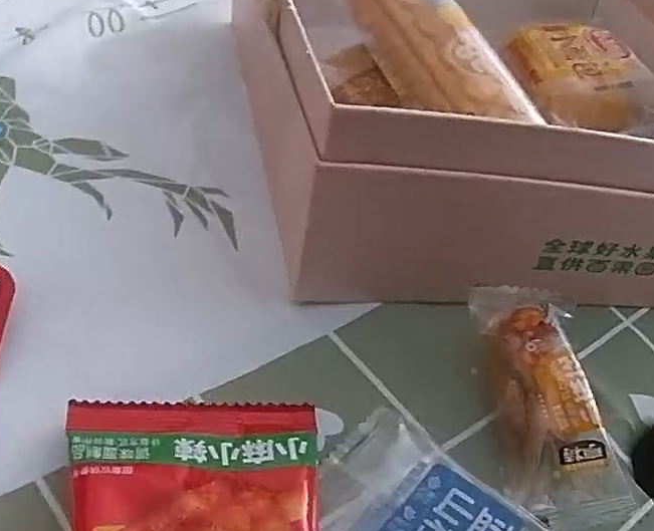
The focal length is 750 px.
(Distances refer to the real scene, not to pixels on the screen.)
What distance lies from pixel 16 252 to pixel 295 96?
0.101 m

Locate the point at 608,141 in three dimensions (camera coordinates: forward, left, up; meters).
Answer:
(0.202, -0.080, 0.038)

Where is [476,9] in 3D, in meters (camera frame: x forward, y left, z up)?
(0.372, -0.080, 0.135)

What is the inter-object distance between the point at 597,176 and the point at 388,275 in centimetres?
7.0

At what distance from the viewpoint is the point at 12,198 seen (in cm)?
24.6

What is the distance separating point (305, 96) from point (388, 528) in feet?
0.389

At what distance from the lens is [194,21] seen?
0.364 m

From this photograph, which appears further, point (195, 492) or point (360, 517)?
point (360, 517)

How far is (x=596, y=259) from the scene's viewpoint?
0.763 ft

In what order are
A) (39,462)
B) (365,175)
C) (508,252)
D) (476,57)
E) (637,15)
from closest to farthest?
(39,462) < (365,175) < (508,252) < (476,57) < (637,15)

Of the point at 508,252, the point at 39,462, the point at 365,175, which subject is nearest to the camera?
the point at 39,462

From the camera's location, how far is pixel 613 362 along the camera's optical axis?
0.765ft

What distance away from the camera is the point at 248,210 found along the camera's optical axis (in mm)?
257

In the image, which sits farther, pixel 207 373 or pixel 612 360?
pixel 612 360

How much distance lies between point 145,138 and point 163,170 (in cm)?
2.3

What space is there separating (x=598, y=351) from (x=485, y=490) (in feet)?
0.240

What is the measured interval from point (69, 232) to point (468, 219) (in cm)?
12.6

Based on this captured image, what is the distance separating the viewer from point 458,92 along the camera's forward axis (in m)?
0.263

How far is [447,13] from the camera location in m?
0.279

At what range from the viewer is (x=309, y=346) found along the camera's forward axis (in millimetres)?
216

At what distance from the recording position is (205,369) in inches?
8.06

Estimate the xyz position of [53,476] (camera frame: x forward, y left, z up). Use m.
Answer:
(0.172, 0.068, -0.051)
